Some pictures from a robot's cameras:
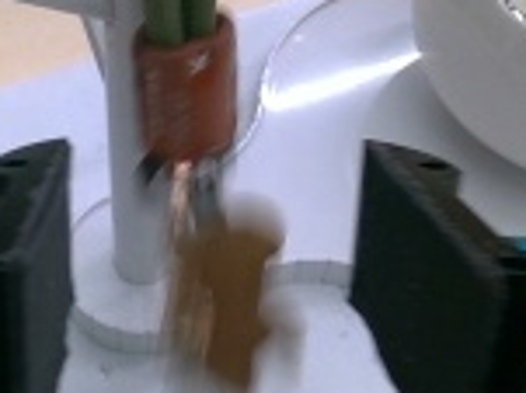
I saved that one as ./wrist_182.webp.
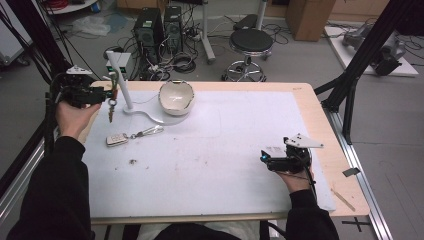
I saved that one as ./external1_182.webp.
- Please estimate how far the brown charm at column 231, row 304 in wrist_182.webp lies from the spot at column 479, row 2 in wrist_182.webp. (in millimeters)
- 141 millimetres.
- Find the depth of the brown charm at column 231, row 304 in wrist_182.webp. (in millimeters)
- 157 millimetres.
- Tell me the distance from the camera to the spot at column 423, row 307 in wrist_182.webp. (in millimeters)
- 94 millimetres.
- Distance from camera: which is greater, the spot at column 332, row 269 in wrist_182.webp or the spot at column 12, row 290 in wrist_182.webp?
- The spot at column 332, row 269 in wrist_182.webp.
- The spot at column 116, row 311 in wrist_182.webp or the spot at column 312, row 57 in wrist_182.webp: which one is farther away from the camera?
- The spot at column 312, row 57 in wrist_182.webp.
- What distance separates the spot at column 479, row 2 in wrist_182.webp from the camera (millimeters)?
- 246 millimetres.
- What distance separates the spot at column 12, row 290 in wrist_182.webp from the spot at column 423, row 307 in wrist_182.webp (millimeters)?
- 48 millimetres.
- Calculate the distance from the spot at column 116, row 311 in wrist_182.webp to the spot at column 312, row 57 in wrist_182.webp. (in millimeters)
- 142 millimetres.
